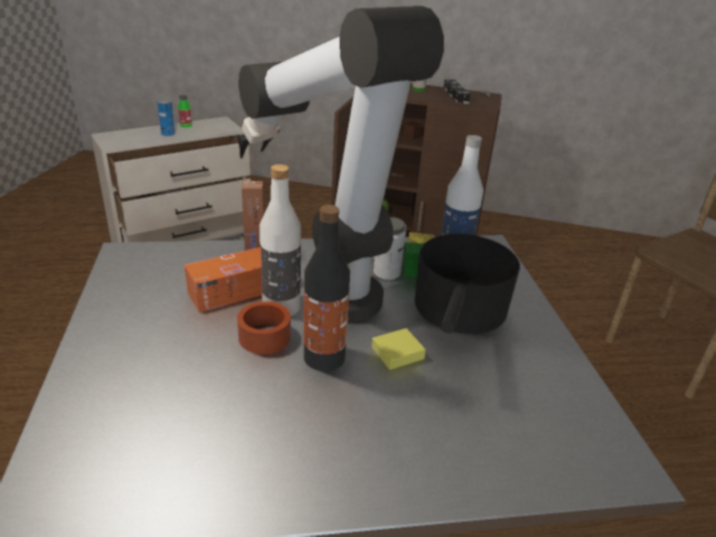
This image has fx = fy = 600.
In this image, the box @ column 224, row 280 is behind point column 614, row 416 by roughly 17 centimetres.
Straight-line distance, the block @ column 411, row 258 to the box @ column 224, row 280: 40 centimetres.
Of point column 377, row 177 and point column 412, row 292, the one with the larger depth is point column 412, row 292.
